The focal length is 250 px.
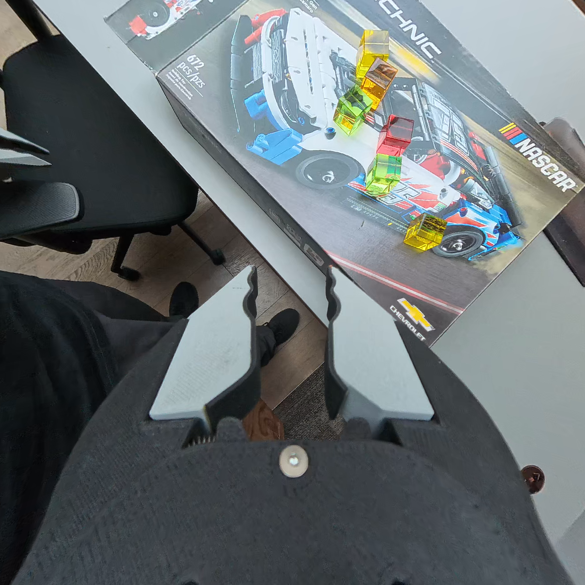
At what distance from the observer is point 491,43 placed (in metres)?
0.343

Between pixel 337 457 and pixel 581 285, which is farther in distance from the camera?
pixel 581 285

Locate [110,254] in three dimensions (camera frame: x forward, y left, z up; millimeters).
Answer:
(1044, 774, 160)

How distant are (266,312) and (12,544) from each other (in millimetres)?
911

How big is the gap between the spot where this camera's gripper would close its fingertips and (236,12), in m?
0.294

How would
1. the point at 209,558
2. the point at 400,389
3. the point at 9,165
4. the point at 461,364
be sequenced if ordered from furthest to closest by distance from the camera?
the point at 9,165, the point at 461,364, the point at 400,389, the point at 209,558

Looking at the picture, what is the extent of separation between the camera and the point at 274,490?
0.150ft

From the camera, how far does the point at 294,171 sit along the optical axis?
0.246 m

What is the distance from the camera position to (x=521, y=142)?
0.258 metres

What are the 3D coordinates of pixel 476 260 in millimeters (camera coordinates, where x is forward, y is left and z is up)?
(249, -186, 33)

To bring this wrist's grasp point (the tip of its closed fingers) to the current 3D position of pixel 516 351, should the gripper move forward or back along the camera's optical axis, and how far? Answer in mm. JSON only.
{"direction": "forward", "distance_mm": 170}

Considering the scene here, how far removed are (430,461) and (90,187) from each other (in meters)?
0.823

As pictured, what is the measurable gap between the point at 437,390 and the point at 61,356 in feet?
1.073

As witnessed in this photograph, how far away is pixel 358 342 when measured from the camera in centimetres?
8.3

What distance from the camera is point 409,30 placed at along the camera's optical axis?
0.259 m

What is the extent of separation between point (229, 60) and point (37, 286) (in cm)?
33.1

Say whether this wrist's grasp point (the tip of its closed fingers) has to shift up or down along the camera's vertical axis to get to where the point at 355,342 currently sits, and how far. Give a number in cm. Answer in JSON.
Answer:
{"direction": "down", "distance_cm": 3.1}

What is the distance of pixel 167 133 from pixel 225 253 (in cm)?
77.9

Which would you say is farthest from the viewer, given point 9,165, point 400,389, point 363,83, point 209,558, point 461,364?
point 9,165

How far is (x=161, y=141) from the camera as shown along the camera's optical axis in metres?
0.307

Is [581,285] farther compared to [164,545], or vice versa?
[581,285]

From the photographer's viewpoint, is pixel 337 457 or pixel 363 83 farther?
pixel 363 83

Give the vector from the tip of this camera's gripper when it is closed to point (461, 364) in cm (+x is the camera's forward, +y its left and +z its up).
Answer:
(16.4, -21.9, -10.8)

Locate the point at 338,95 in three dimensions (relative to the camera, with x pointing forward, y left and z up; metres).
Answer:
(0.255, -0.047, 0.205)

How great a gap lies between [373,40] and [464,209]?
18.5cm

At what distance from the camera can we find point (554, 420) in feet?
1.051

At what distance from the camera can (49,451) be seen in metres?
0.204
